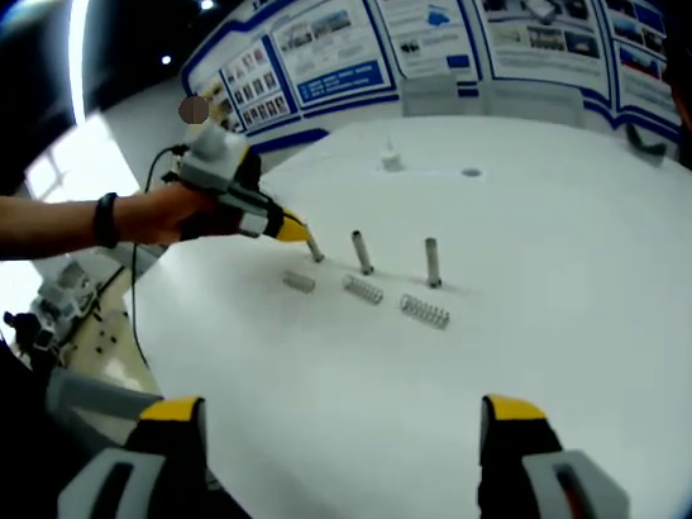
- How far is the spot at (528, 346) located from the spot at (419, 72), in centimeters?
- 225.4 cm
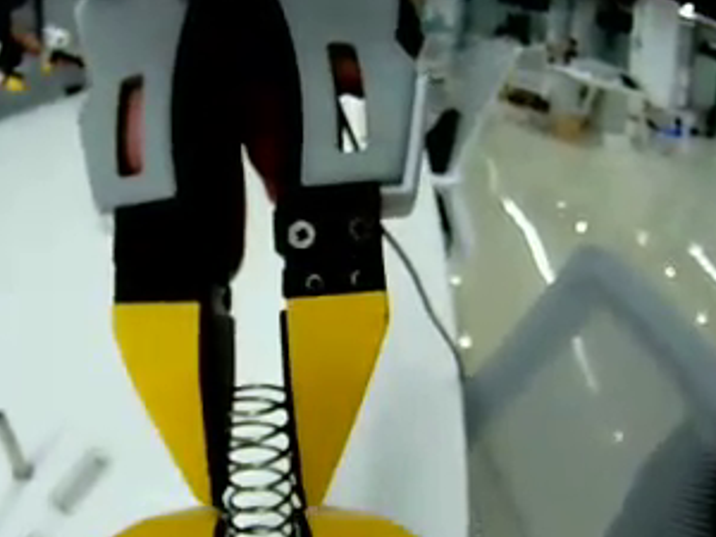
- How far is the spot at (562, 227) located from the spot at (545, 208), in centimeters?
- 30.5 cm
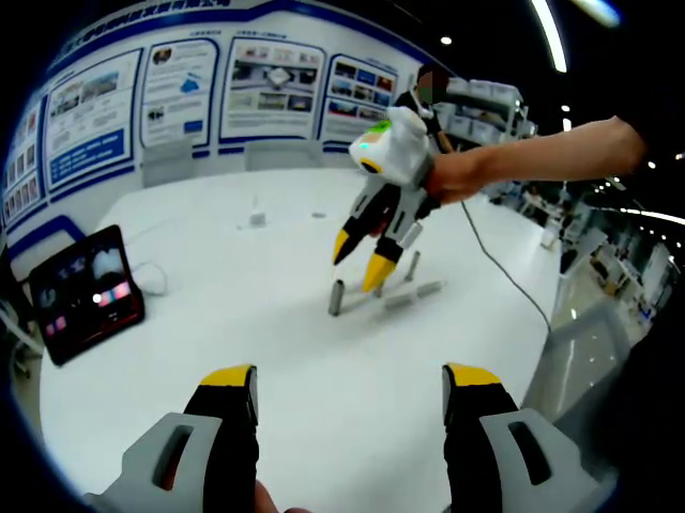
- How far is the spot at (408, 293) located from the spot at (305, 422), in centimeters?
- 26.0 cm
